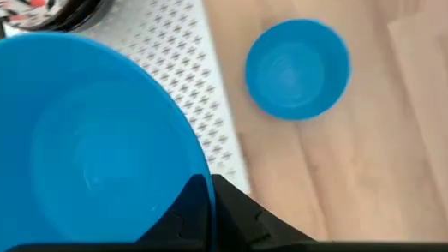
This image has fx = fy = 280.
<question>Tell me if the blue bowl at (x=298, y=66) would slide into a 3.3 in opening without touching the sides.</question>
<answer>no</answer>
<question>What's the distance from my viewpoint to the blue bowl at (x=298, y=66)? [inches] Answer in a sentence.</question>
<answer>From the viewpoint of this photo, the blue bowl at (x=298, y=66) is 14.4 in away.</answer>
